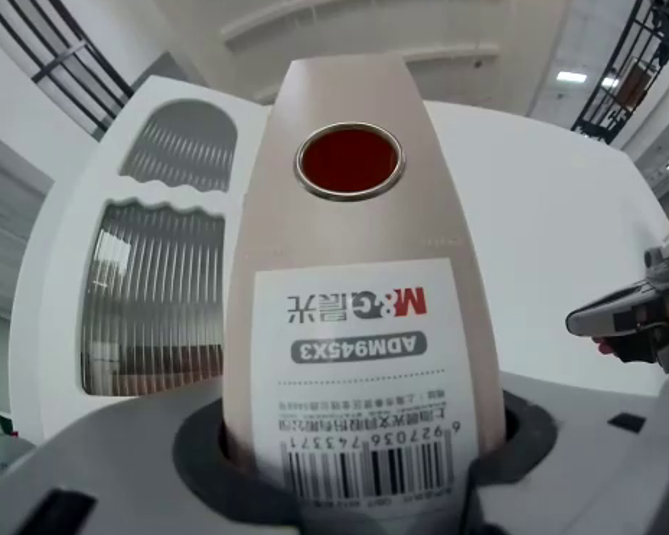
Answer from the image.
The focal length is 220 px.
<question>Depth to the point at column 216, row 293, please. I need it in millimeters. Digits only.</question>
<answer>285</answer>
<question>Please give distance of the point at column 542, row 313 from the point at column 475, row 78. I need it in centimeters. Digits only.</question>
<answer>474</answer>
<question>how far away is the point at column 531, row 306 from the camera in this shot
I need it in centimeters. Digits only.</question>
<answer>68</answer>
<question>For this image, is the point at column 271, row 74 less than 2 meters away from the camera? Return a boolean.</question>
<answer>False</answer>
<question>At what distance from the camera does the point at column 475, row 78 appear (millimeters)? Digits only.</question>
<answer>2780</answer>
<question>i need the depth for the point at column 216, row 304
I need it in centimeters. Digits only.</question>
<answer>28</answer>
